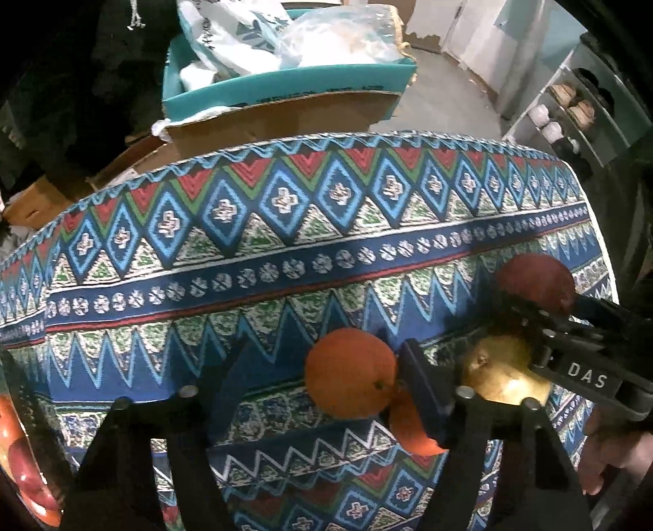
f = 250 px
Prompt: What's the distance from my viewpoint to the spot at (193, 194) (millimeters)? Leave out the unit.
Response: 132

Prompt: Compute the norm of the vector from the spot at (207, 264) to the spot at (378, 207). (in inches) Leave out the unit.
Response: 4

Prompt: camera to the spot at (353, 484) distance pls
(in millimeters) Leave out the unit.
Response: 115

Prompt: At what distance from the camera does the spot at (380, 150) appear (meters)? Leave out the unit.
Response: 0.15

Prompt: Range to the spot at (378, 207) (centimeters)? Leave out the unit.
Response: 15

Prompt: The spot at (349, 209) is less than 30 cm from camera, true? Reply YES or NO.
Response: YES

